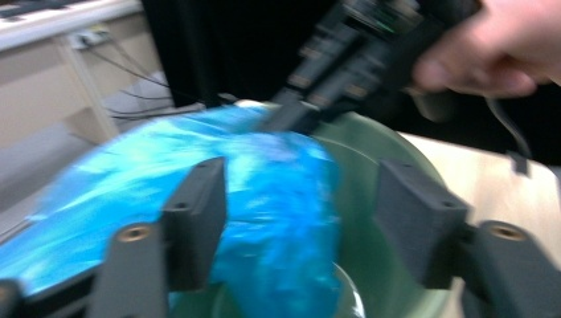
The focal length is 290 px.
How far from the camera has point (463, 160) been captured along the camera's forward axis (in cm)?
48.2

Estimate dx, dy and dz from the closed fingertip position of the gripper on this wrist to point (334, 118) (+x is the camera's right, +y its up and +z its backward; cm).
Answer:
(2.3, 3.2, -6.3)

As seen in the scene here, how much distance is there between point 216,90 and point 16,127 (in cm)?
92.5

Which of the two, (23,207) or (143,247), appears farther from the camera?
(23,207)

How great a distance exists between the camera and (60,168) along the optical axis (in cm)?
162.1

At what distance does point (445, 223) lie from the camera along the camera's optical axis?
0.242ft

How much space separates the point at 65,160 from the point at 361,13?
6.563ft

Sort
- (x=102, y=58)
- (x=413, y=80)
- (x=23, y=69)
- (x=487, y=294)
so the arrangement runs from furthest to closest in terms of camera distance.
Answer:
(x=102, y=58) → (x=23, y=69) → (x=413, y=80) → (x=487, y=294)

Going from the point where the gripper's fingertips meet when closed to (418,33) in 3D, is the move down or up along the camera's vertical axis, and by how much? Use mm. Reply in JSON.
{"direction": "up", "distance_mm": 72}

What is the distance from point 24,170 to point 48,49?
0.794 meters

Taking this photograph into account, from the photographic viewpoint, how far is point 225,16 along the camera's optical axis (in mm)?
1369

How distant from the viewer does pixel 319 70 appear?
189mm

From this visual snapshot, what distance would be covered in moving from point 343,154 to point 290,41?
1.172 metres

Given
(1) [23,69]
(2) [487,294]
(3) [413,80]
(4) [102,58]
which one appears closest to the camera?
(2) [487,294]

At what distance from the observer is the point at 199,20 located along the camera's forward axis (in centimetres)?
138.4

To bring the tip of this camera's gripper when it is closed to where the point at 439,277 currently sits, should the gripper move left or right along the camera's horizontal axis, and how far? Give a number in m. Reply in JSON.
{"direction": "right", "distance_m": 0.035}

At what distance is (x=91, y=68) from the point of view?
4.654 ft

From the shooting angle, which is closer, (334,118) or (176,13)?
(334,118)

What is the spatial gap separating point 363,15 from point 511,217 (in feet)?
1.250

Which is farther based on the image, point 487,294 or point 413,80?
point 413,80

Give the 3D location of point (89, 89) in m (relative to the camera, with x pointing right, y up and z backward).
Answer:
(-0.963, 0.352, -1.435)

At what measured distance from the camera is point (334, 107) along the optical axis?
0.561ft

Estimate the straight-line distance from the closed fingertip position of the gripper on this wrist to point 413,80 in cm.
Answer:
9.3

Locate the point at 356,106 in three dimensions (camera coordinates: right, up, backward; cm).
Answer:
(4.4, 3.0, -16.5)

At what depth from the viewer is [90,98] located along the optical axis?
146.0cm

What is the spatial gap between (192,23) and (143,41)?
380 mm

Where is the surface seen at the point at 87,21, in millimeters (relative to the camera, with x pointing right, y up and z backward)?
(-888, 634, -1313)
